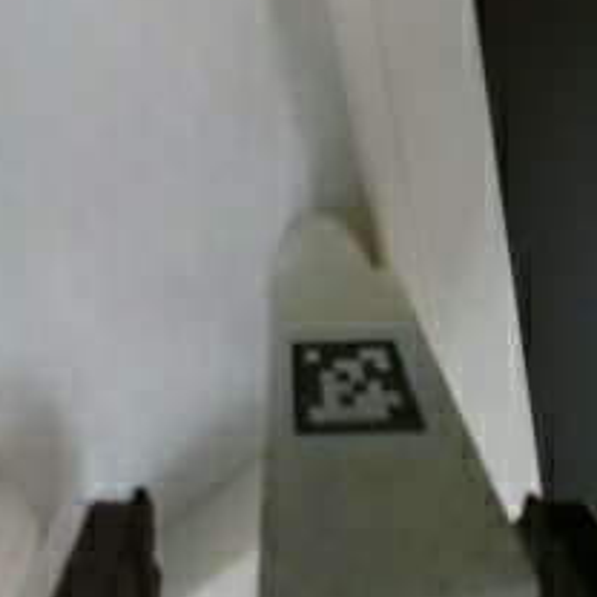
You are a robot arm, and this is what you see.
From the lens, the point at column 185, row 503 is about 14.9 cm away.
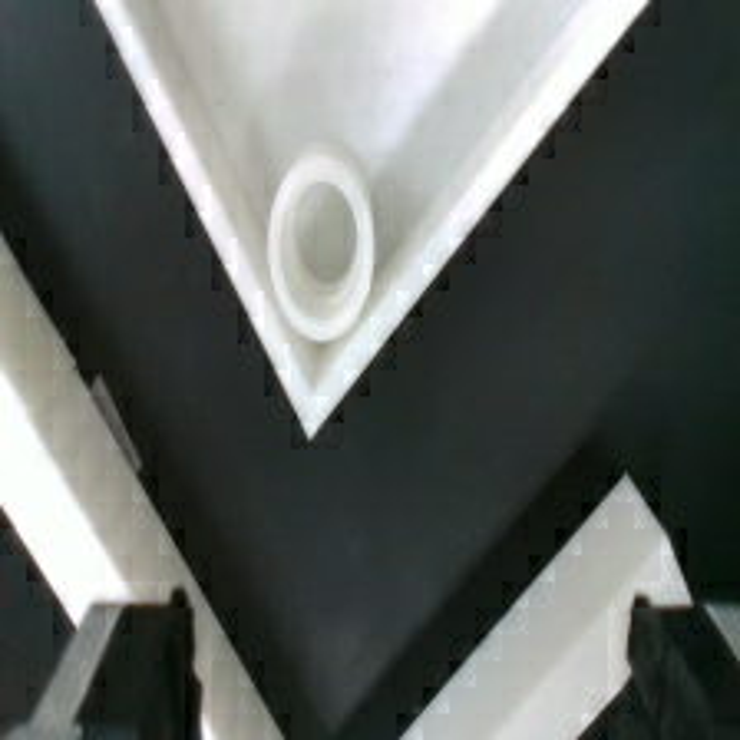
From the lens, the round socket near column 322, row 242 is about 18.7 cm away.
